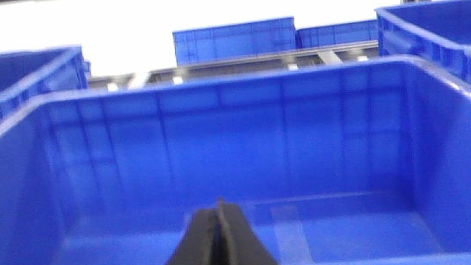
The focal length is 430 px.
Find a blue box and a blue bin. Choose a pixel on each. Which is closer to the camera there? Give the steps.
Blue box: at (251, 39), depth ≈ 155.2 cm
Blue bin: at (355, 167), depth ≈ 51.4 cm
Comparison: 51.4 < 155.2
Answer: blue bin
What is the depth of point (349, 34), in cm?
187.4
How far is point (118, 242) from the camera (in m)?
0.499
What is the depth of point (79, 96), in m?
0.498
